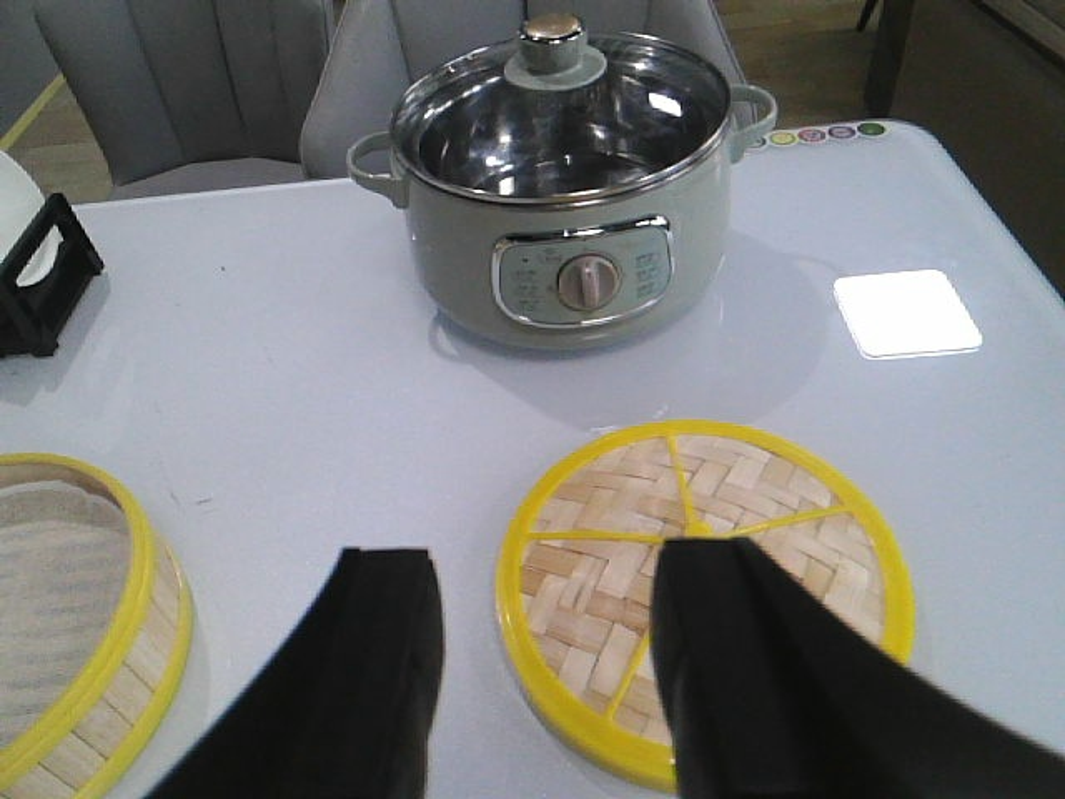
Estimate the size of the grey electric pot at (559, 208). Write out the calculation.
True size ≈ 25.1 cm
Edge pixels: (393, 119), (723, 245)
Size in pixels = sqrt((723 - 393)^2 + (245 - 119)^2) = 353 px
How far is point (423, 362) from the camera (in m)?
0.620
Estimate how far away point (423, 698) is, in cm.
9.6
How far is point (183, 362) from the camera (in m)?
0.644
